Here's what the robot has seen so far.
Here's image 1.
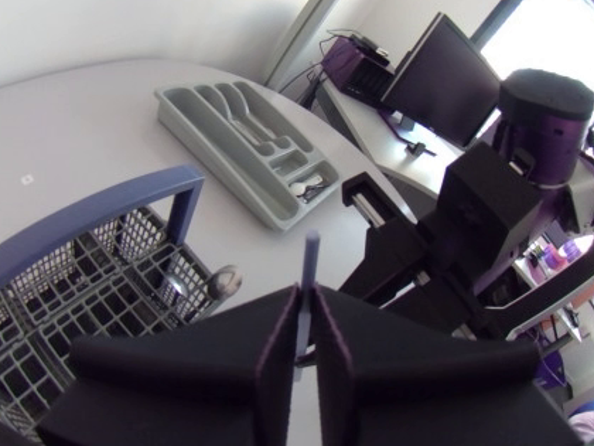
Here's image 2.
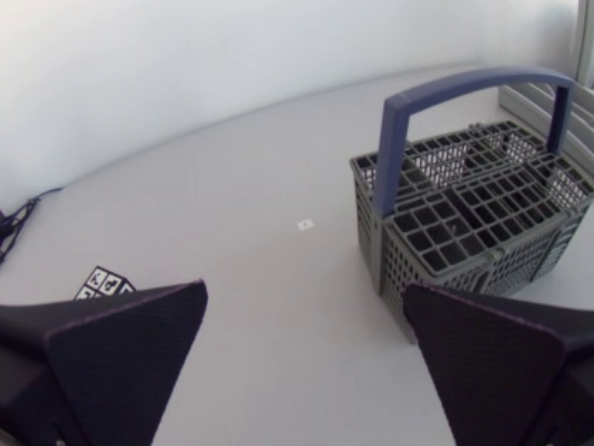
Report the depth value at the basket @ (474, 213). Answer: I'd estimate 22.1 cm.
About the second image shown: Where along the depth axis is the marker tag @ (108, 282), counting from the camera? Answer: The depth is 31.3 cm.
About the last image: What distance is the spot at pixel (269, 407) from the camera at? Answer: 25.8 cm, roughly.
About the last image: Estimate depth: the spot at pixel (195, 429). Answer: Roughly 24.7 cm.
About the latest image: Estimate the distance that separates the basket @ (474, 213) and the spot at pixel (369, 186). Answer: Just about 9.0 cm.
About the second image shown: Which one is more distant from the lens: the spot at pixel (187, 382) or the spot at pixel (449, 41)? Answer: The spot at pixel (449, 41) is the farther one.
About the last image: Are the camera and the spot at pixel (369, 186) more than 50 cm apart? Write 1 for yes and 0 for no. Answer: 0
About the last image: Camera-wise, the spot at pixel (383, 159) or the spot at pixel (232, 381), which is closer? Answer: The spot at pixel (383, 159) is closer to the camera.
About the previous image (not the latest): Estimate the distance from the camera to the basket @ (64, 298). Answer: Roughly 19.0 cm.
